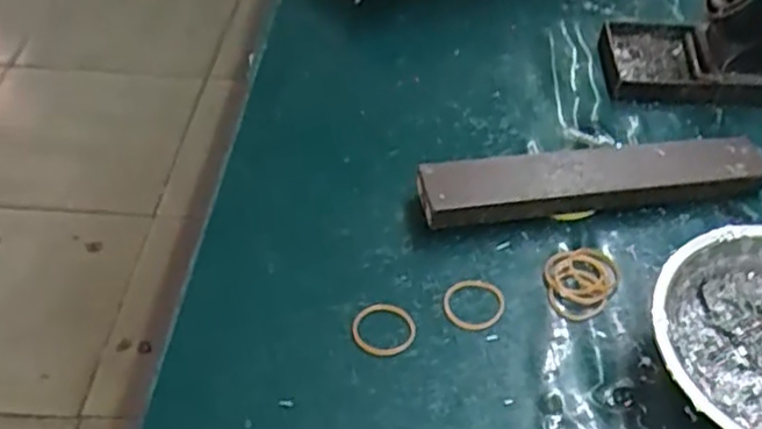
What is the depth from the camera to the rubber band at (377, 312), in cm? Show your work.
Edge pixels: (350, 330), (417, 330)
Actual span parallel to the image plane ≈ 3.2 cm
Span in pixels = 417 - 350 = 67 px
Focal length ≈ 770 px
Depth = focal length × actual span / span in pixels = 770 × 3.2 / 67 = 36.8 cm
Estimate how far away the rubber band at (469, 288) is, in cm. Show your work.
Edge pixels: (442, 306), (505, 306)
Actual span parallel to the image plane ≈ 3.1 cm
Span in pixels = 505 - 442 = 63 px
Depth = focal length × actual span / span in pixels = 770 × 3.1 / 63 = 37.9 cm
